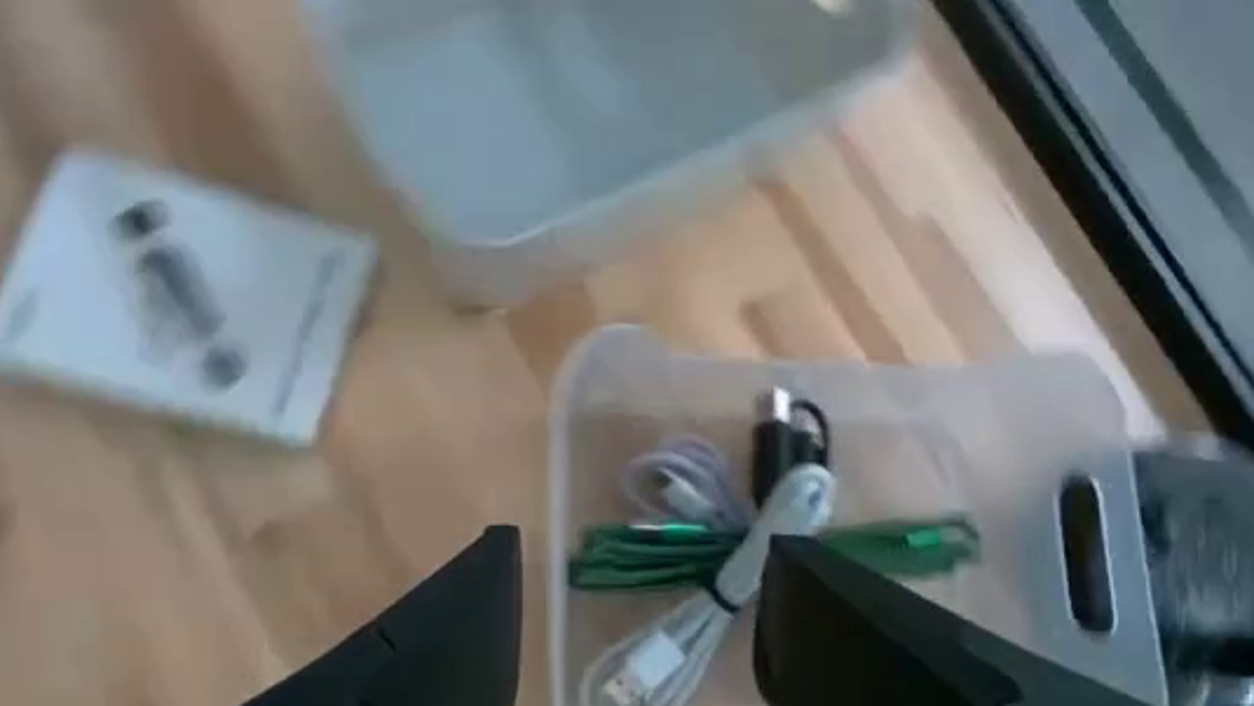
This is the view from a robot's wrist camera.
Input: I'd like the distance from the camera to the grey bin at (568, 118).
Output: 32.6 centimetres
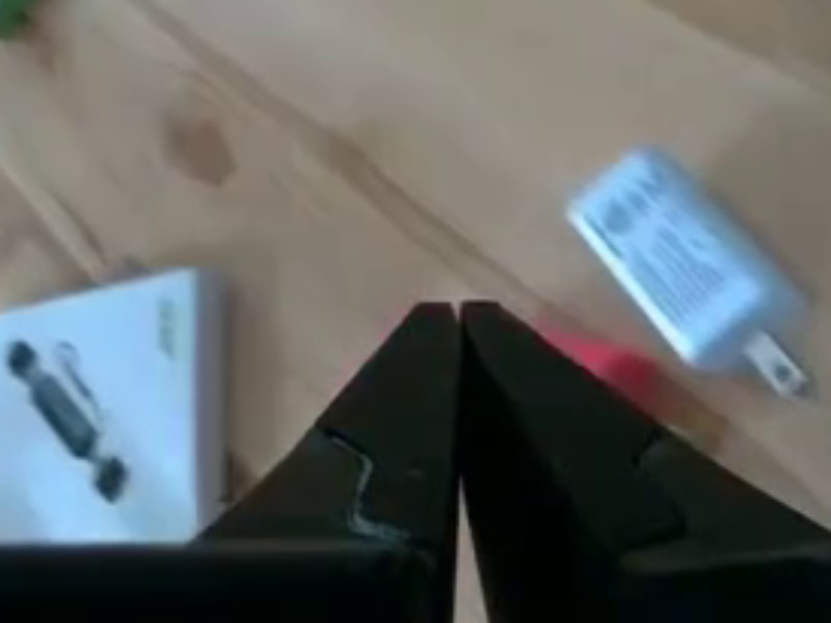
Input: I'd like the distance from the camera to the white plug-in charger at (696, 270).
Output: 20.8 centimetres
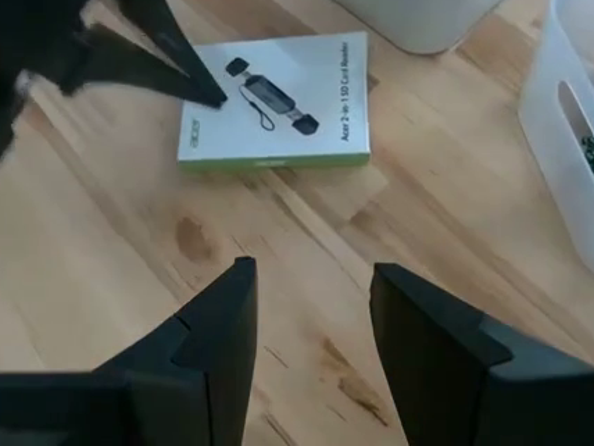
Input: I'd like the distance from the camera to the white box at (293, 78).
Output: 28.0 centimetres
